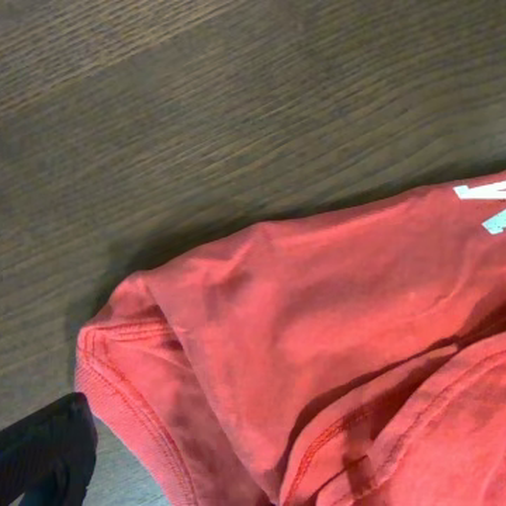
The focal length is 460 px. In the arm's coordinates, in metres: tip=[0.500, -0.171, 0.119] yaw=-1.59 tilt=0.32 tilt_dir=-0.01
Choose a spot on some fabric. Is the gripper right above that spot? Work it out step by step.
Fabric: pixel (319, 366)
Spot straight below the gripper: (317, 295)
Error right in the picture ≈ 0.002 m
Error up in the picture ≈ -0.032 m
Picture right, in the arm's axes = (cos(yaw), sin(yaw)) = (cos(-1.59), sin(-1.59)) = (-0.019, -1.000)
Picture up, in the arm's axes = (-sin(yaw), cos(yaw)) = (1.000, -0.019)
Move = error right × picture right + error up × picture up = 0.002 × (-0.019, -1.000) + (-0.032) × (1.000, -0.019) = (-0.032, -0.001) m
New position = tip + move = (0.500, -0.171) + (-0.032, -0.001) = (0.468, -0.172) m
Distance to move = √((-0.032)² + (-0.001)²) = 0.032 m
Lined up (within 0.02 m)? 0.032 ≥ 0.02, so no
